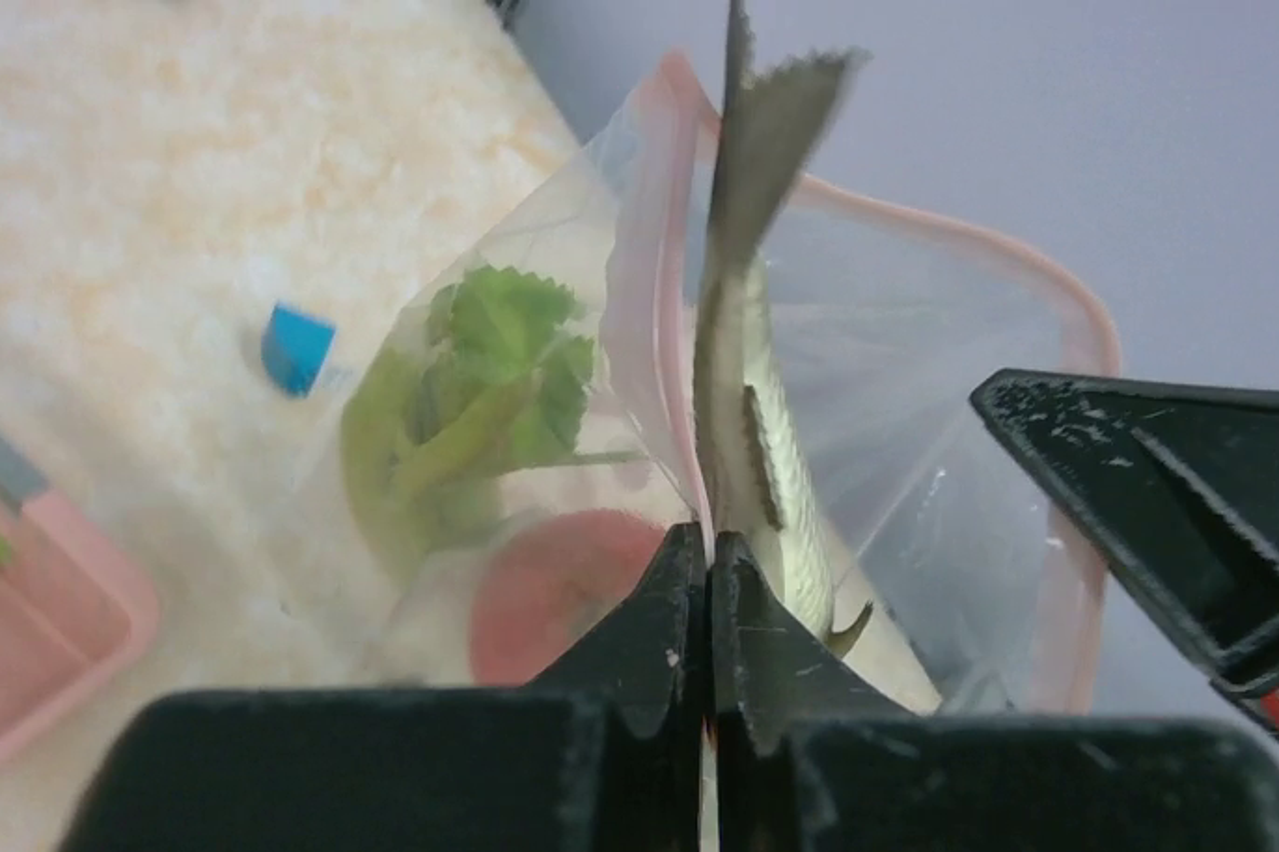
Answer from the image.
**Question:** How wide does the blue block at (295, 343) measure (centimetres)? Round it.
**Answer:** Approximately 3 centimetres.

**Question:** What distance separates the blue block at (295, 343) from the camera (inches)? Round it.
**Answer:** About 16 inches.

